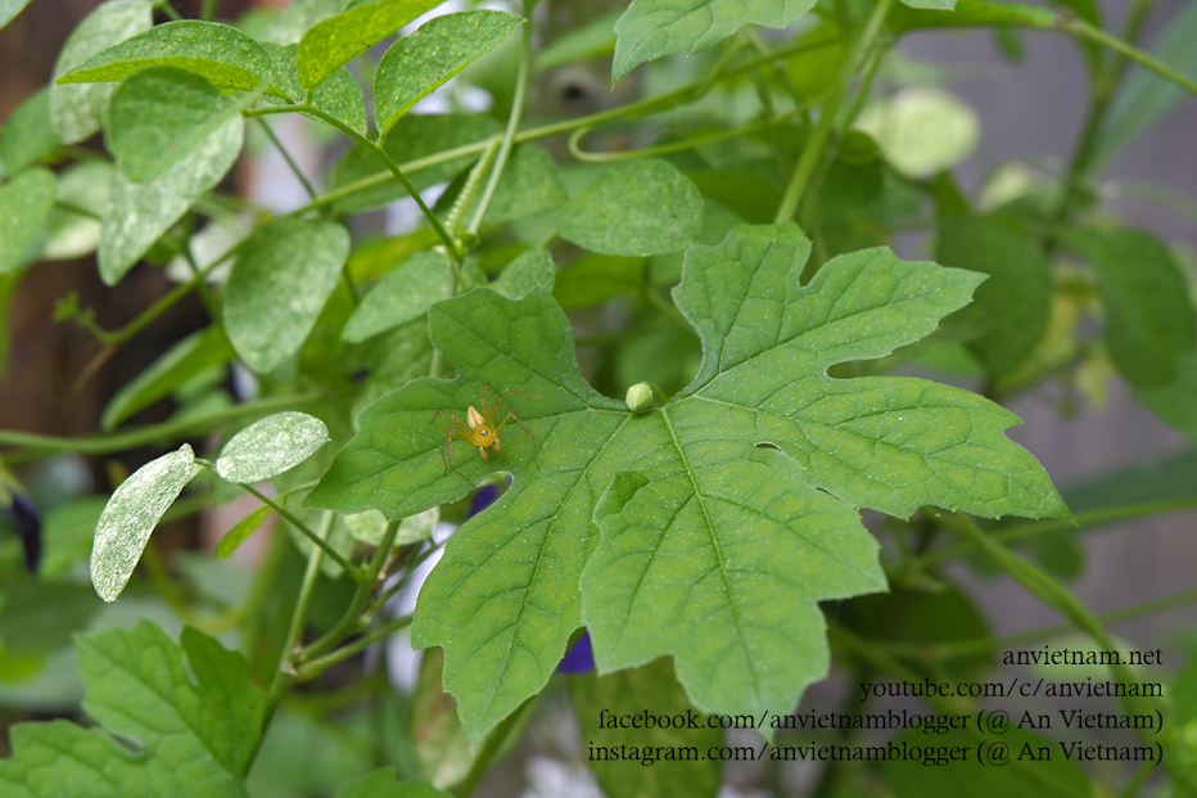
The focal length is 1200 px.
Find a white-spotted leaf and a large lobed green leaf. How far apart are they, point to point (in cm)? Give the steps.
White-spotted leaf: pixel (186, 55), depth: about 15.4 cm
Large lobed green leaf: pixel (683, 476), depth: about 16.3 cm
Gap across the image: about 8.5 cm
Depth gap = 16.3 - 15.4 = 0.9 cm
Total distance = sqrt(gap across the image^2 + depth gap^2) = sqrt(8.5^2 + 0.9^2) = 8.5 cm
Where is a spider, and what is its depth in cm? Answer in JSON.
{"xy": [480, 429], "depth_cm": 16.7}
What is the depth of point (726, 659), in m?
0.14
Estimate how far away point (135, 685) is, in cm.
19.3
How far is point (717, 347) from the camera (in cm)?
17.8
